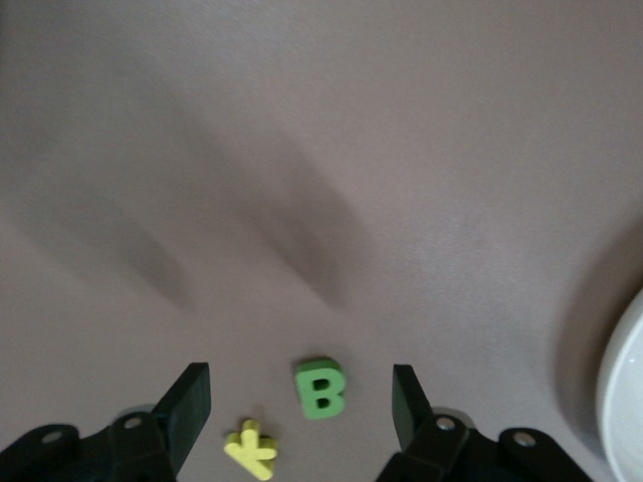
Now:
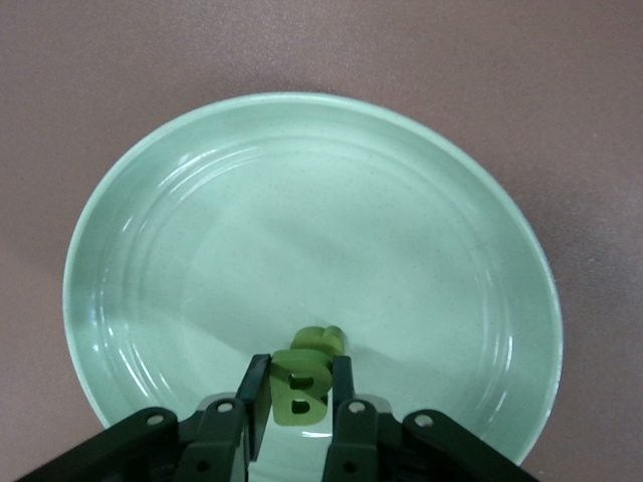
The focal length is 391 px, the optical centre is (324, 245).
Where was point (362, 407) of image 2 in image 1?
on the gripper
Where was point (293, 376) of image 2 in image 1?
moved
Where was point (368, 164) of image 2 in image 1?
out of view
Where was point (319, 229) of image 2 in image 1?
out of view
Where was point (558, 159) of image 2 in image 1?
out of view
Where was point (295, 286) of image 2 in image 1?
out of view
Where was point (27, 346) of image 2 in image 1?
out of view
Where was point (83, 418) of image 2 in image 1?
out of view
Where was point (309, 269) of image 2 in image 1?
out of view
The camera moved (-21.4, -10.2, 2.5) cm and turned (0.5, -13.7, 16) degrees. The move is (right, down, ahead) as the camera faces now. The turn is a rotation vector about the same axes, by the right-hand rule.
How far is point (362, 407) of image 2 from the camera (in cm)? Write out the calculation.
Match in image 1: it moves with the camera, so can't triangulate
Estimated depth ≈ 11.8 cm
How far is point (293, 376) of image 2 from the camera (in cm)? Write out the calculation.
Match in image 1: it moved, so can't triangulate
Estimated depth ≈ 15.4 cm
